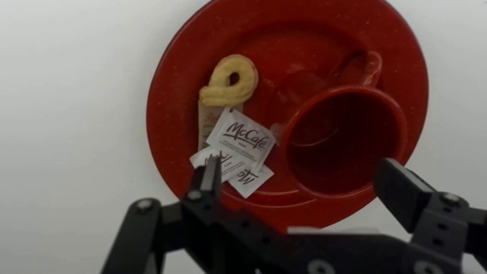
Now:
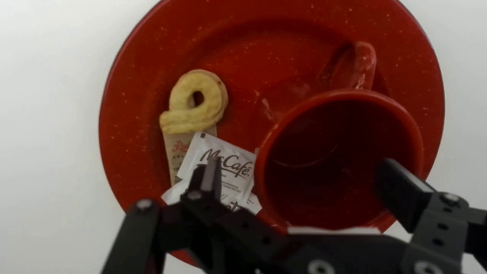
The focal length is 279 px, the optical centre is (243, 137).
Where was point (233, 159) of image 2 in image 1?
[253, 133]
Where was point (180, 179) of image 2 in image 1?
[208, 145]
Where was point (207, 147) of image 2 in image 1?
[234, 121]
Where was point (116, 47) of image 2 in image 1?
[171, 27]
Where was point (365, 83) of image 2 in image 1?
[371, 83]
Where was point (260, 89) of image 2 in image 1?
[284, 77]
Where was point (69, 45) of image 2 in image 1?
[131, 20]
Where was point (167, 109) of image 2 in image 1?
[207, 84]
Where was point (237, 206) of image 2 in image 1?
[250, 173]
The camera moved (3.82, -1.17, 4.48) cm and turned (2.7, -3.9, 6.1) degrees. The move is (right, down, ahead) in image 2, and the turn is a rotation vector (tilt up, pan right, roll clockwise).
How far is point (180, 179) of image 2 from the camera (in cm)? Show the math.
Same point in image 1: (208, 145)
Lens distortion: small
With the camera's turn undone = (208, 145) rotated by (-2.7, 3.9, -6.1) degrees = (229, 161)
Shift in x = 229 - 180 = 49 px
Pixels from centre = 229 - 243 = -14 px
Depth = (focal length * move right - pixels from centre * move ahead) / shift = (279 * 3.82 - (-14) * 4.48) / 49 = (1065.78 - (-62.72)) / 49 = 1128.5 / 49 = 23.0 cm
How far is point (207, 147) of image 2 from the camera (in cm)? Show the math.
Same point in image 1: (234, 121)
Lens distortion: small
With the camera's turn undone = (234, 121) rotated by (-2.7, 3.9, -6.1) degrees = (252, 134)
Shift in x = 252 - 207 = 45 px
Pixels from centre = 252 - 243 = 9 px
Depth = (focal length * move right - pixels from centre * move ahead) / shift = (279 * 3.82 - 9 * 4.48) / 45 = (1065.78 - 40.32) / 45 = 1025.46 / 45 = 22.8 cm
